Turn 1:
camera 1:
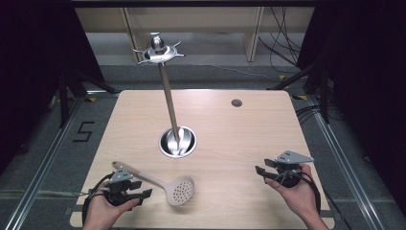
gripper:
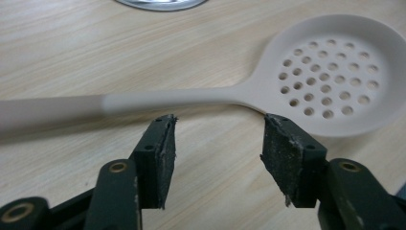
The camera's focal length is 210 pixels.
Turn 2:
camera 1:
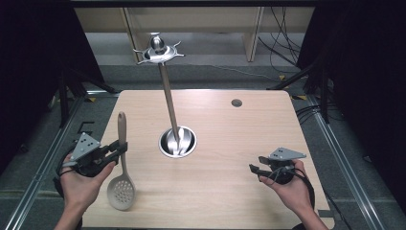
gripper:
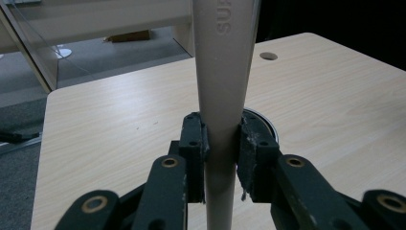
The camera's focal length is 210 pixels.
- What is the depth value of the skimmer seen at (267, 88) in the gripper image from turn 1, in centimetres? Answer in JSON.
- {"answer_cm": 18.2}
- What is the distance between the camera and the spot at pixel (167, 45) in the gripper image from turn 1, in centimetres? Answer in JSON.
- {"answer_cm": 18.4}
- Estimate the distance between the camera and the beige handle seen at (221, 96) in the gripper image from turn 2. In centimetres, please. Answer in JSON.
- {"answer_cm": 8.5}
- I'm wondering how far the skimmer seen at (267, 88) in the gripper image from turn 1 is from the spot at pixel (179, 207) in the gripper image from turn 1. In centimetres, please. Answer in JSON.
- {"answer_cm": 12.0}
